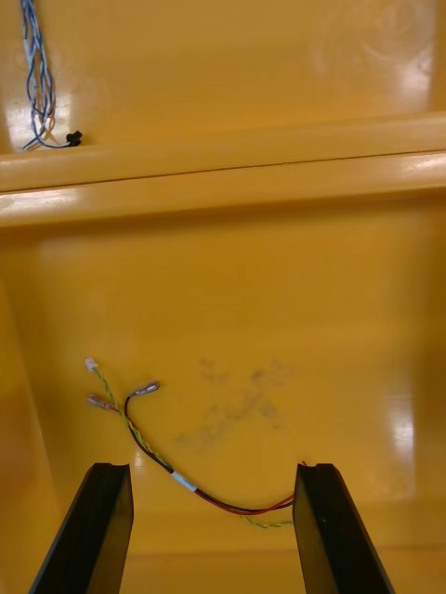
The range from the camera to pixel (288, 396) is 25.2 centimetres.
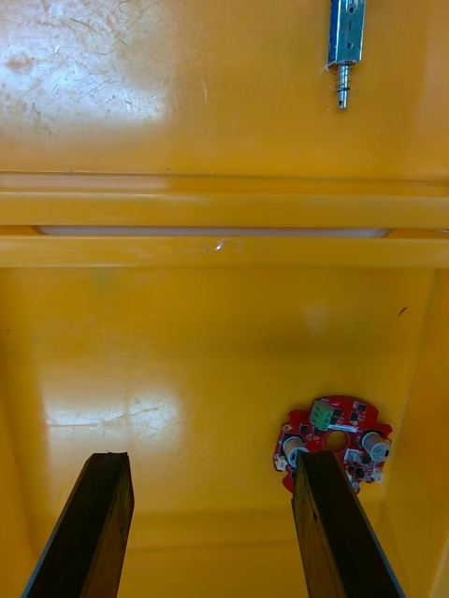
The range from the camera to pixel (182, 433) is 27.7 centimetres.
